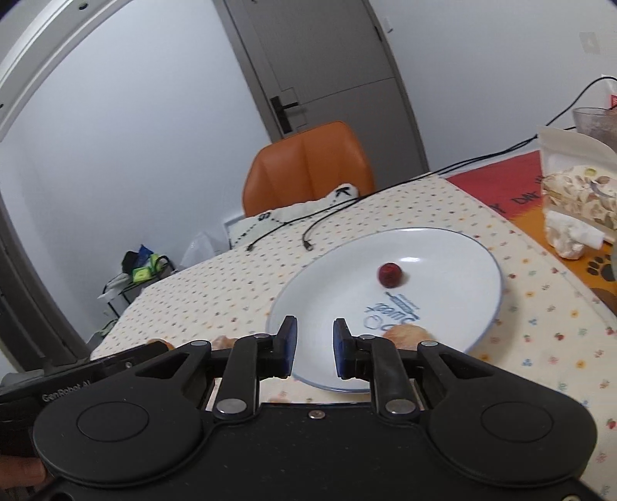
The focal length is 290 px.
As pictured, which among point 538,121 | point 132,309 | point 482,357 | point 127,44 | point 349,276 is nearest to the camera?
point 482,357

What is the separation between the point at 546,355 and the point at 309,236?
15.94 inches

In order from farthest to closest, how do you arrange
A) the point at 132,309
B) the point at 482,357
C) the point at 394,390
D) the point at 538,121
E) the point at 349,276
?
the point at 538,121
the point at 132,309
the point at 349,276
the point at 482,357
the point at 394,390

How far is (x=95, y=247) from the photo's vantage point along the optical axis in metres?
1.792

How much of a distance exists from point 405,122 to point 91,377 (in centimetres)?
185.1

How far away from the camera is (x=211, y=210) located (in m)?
1.769

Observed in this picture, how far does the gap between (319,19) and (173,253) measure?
1.822 metres

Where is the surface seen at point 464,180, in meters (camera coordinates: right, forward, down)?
(0.264, 0.460, -0.133)

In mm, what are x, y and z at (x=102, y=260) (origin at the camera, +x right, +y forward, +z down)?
(-1724, 1846, 52)

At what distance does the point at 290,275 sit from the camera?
39.6 centimetres

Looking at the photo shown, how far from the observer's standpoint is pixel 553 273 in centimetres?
19.9

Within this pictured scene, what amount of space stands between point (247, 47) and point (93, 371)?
1.792 m

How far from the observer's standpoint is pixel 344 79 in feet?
4.817

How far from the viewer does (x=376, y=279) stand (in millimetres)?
303

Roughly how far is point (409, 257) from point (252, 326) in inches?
7.55

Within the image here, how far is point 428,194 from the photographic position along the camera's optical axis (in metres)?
0.468

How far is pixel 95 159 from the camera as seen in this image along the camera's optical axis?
4.980 feet

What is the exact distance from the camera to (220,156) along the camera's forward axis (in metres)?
1.628

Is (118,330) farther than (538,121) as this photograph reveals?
No

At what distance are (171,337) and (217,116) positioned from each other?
1.543m

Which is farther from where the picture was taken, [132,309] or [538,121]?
[538,121]

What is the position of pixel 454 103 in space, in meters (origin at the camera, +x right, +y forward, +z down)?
(0.616, 1.059, -0.677)
